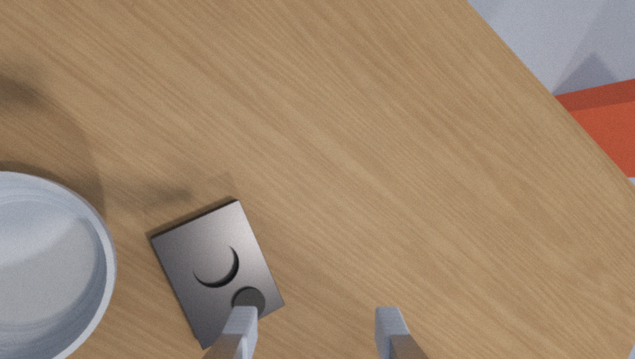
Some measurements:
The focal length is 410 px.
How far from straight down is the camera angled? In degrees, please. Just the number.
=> 20
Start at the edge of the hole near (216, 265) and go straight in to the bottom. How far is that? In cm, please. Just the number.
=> 1.5
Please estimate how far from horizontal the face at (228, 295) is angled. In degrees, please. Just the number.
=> 0
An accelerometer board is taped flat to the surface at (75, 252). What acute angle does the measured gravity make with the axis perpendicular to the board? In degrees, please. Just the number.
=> 0
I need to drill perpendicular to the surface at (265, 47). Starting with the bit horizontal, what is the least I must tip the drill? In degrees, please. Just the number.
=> 90
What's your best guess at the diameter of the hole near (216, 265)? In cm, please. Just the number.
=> 4.0
